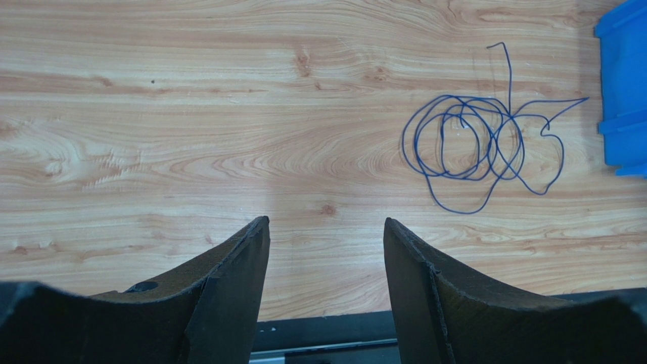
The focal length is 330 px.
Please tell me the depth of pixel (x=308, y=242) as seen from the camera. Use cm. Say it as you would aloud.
Thirty-six centimetres
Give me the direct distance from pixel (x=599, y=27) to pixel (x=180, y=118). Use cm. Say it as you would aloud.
Fifty-five centimetres
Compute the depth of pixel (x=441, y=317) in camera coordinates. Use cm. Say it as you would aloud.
Seven centimetres
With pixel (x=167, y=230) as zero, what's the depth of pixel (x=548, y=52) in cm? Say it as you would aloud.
Nine centimetres
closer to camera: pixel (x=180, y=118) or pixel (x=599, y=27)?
Pixel (x=180, y=118)
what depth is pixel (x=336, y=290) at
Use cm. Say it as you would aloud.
Thirty-six centimetres
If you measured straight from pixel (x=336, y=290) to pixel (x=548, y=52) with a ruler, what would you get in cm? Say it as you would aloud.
Forty-one centimetres
